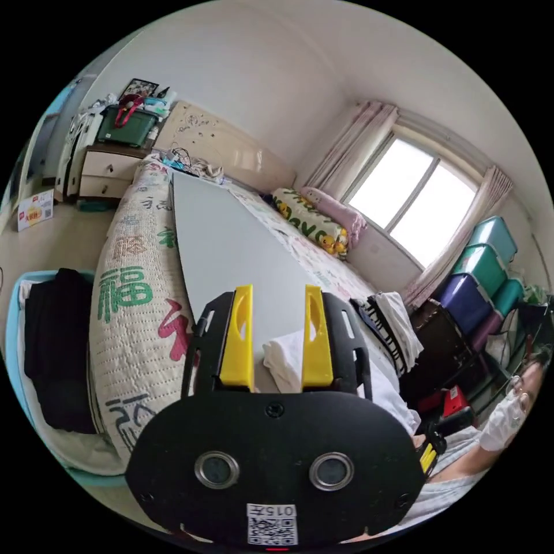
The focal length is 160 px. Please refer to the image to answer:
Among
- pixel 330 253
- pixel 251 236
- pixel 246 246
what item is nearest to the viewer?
pixel 246 246

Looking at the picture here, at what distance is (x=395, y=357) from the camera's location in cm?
71.8

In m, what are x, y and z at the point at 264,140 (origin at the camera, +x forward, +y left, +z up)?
(2.172, 0.248, 2.473)

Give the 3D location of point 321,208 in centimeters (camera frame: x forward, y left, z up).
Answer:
(214.3, -61.7, 107.3)

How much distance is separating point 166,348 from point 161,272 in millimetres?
207

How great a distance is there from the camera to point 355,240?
2204 mm

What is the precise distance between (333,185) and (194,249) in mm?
2871

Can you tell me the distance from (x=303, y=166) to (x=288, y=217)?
5.588ft

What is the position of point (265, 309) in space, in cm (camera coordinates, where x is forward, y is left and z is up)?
(42.8, 3.5, -7.1)

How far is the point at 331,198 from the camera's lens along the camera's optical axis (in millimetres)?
2166

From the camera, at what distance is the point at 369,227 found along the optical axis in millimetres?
2282

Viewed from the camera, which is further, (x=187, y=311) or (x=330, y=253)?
(x=330, y=253)

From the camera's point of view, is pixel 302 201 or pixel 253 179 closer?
pixel 302 201

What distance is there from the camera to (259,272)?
0.567 m

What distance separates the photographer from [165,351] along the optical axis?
0.215 meters

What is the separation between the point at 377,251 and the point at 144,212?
2.715 m

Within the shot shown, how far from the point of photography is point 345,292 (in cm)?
105.8

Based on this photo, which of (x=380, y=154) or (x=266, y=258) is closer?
(x=266, y=258)

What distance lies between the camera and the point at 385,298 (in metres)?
0.837

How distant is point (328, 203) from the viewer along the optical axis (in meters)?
2.084

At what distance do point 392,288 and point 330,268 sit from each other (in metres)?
1.424

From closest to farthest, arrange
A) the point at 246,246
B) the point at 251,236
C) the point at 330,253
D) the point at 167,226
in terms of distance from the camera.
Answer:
the point at 167,226 < the point at 246,246 < the point at 251,236 < the point at 330,253

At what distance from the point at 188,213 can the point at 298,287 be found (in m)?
0.574
